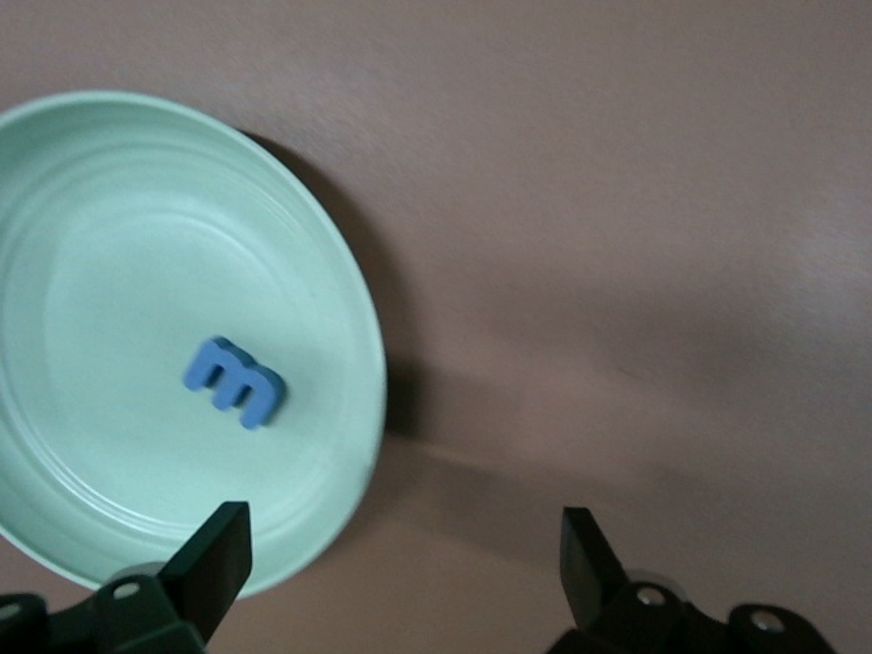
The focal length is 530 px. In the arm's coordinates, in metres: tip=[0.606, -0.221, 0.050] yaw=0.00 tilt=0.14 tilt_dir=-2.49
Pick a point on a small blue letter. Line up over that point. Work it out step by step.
Small blue letter: pixel (235, 383)
Where the gripper would land: (430, 459)
Gap right in the picture ≈ -0.076 m
Gap up in the picture ≈ 0.035 m
Picture right, in the arm's axes = (cos(yaw), sin(yaw)) = (cos(0.00), sin(0.00)) = (1.000, 0.000)
Picture up, in the arm's axes = (-sin(yaw), cos(yaw)) = (0.000, 1.000)
Move = gap right * picture right + gap up * picture up = -0.076 * (1.000, 0.000) + 0.035 * (0.000, 1.000) = (-0.076, 0.035) m
Goal = tip + move = (0.606, -0.221) + (-0.076, 0.035) = (0.530, -0.186) m
Distance to move = sqrt((-0.076)^2 + 0.035^2) = 0.084 m
Already lined up (within 0.02 m)? 0.084 >= 0.02, so no
